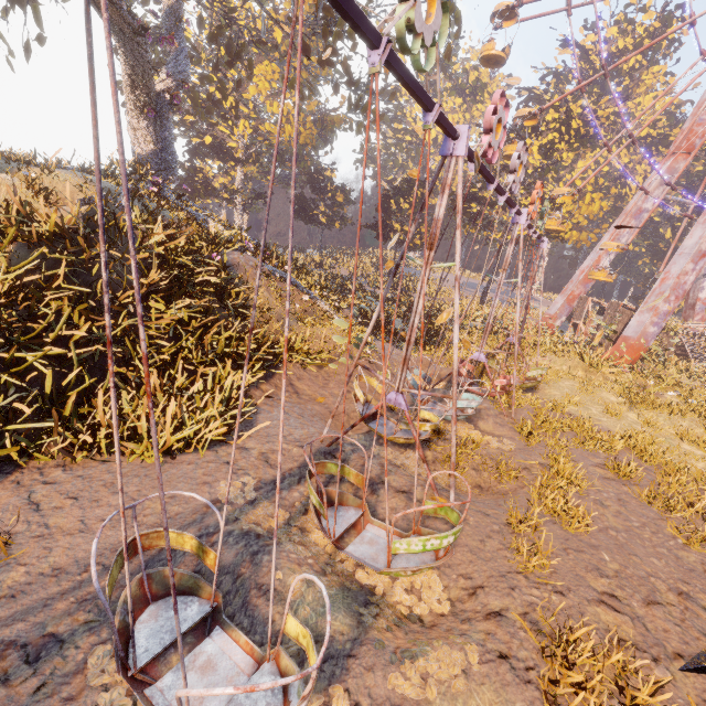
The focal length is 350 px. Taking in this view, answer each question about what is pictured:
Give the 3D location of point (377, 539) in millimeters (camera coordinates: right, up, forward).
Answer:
(378, -2845, 5371)

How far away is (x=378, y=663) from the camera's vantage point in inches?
153

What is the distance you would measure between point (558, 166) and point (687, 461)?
33.5m

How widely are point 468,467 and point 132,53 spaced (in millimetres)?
17363

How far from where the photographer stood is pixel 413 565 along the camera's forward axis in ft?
15.1

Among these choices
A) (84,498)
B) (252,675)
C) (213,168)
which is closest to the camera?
(252,675)

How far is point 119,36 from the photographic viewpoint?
37.9ft

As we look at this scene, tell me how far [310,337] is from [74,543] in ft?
30.2

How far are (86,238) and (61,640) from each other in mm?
7340

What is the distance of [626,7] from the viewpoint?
44938 mm

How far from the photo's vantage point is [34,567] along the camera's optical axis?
4.21 m

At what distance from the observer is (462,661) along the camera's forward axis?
398 cm

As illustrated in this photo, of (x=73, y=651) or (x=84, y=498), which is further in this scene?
(x=84, y=498)

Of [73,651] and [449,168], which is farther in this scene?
[449,168]

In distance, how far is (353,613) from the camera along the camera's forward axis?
14.6 ft

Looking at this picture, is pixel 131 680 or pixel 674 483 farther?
pixel 674 483

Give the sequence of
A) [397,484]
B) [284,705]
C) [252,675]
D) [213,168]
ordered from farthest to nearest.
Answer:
[213,168] → [397,484] → [252,675] → [284,705]

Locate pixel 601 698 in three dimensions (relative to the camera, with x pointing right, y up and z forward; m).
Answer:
(2.48, -3.45, 3.52)

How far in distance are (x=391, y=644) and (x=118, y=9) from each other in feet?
55.2

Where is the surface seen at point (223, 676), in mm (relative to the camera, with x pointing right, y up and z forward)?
(-1251, -3126, 3408)

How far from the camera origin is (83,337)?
752 cm

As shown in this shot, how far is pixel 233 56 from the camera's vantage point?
80.8ft

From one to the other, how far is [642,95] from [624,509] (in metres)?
70.1
